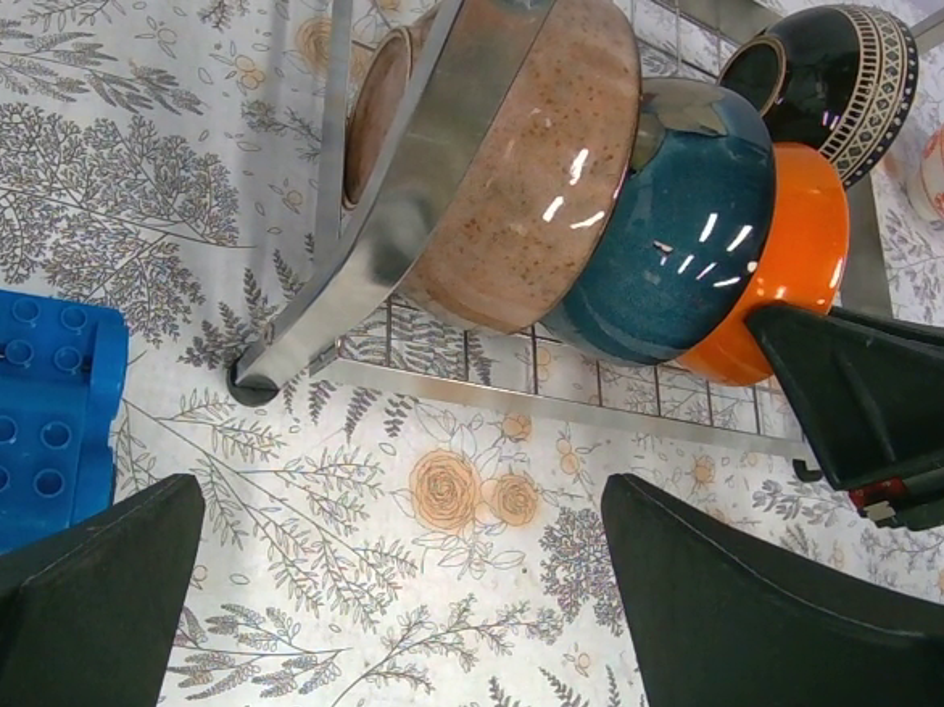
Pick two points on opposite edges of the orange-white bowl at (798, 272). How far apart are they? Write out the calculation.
True size ≈ 10.1 cm
Opposite edges: (731, 383), (831, 163)
Apparent size = √((831 - 731)² + (383 - 163)²) = 242 px
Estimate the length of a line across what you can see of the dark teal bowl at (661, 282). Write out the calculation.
True size ≈ 11.0 cm
Opposite edges: (620, 362), (734, 94)
Apparent size = √((734 - 620)² + (362 - 94)²) = 291 px
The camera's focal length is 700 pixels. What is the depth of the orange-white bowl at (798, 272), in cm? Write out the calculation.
Distance from the camera = focal length × true size / apparent size = 700 × 10.1 / 242 = 29.2 cm
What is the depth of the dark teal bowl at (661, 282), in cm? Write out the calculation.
Distance from the camera = focal length × true size / apparent size = 700 × 11.0 / 291 = 26.5 cm
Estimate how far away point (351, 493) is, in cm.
31.6
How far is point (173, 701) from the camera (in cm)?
26.4
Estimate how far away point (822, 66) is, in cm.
35.9
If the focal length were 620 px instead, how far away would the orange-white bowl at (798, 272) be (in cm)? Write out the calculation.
Distance from the camera = focal length × true size / apparent size = 620 × 10.1 / 242 = 25.9 cm
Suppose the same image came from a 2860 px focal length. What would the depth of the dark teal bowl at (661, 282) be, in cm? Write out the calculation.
Distance from the camera = focal length × true size / apparent size = 2860 × 11.0 / 291 = 108.1 cm
